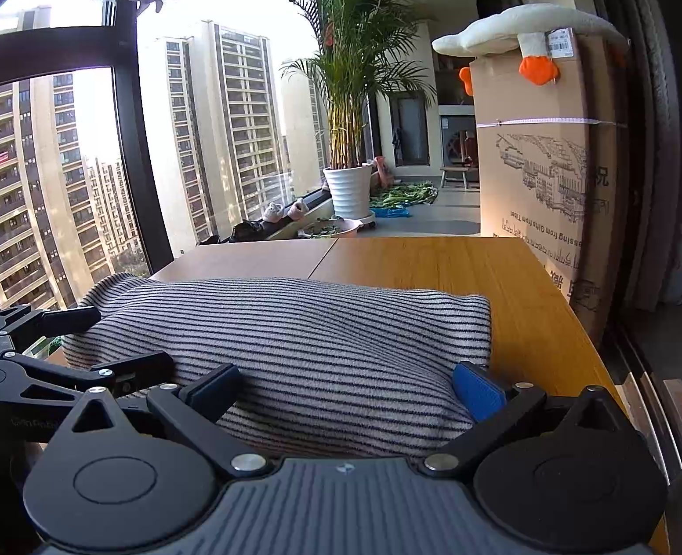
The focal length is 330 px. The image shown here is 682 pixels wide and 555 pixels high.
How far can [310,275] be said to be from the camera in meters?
0.384

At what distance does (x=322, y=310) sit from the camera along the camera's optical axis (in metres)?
0.170

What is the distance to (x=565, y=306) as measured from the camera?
0.252m

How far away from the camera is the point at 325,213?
2278 mm

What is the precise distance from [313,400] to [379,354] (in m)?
0.036

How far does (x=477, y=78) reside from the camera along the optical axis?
0.819m

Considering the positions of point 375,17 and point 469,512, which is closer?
point 469,512

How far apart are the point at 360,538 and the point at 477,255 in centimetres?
38.4

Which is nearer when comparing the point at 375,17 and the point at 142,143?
the point at 142,143

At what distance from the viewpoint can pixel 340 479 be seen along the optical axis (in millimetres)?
50

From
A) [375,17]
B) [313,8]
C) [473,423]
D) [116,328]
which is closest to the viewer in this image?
[473,423]

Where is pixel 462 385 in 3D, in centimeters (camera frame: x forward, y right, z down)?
(11.6, 4.7, 4.2)

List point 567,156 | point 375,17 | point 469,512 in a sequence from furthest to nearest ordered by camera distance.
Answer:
point 375,17
point 567,156
point 469,512

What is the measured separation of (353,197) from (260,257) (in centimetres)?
175.4

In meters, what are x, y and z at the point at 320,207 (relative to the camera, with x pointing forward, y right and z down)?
(2.220, -0.141, -0.480)

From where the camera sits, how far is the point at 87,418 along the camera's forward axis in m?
0.061

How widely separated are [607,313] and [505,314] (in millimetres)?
694

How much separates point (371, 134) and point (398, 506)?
4.114 metres

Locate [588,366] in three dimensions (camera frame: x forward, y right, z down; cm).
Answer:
(17.9, 17.7, 6.2)

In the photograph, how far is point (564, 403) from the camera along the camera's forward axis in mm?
75

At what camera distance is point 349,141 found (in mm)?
2050

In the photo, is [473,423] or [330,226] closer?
[473,423]

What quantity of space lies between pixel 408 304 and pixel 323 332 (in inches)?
1.81
